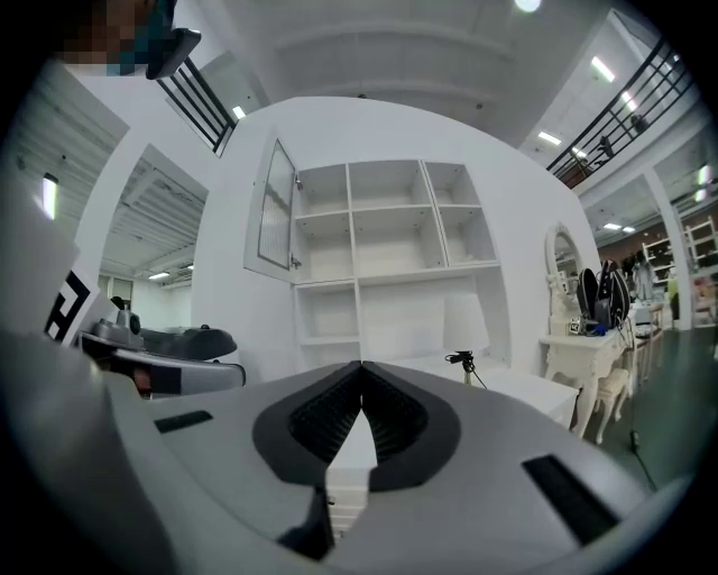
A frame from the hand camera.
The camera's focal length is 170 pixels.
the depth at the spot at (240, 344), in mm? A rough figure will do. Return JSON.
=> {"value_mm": 1002}
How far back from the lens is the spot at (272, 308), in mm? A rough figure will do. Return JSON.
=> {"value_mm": 1031}
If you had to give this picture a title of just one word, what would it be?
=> Shelving
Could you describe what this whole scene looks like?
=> A wide fisheye view looks past a grey and black gripper towards a white wall unit with open shelves and one open door. A lamp with a white shade stands on the white surface below, and an ornate dressing table with a mirror is off to the right. The surrounding room is large and bright, with railings up high and ceiling lights.
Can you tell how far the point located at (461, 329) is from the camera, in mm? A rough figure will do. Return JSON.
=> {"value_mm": 495}
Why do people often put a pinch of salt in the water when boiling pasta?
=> It seasons the pasta as it cooks, so it tastes less bland.
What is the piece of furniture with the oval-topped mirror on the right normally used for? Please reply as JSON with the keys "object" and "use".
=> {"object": "dressing table", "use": "sitting at to do hair, make-up or grooming"}
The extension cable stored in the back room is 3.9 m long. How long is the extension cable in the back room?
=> 3.9 m long
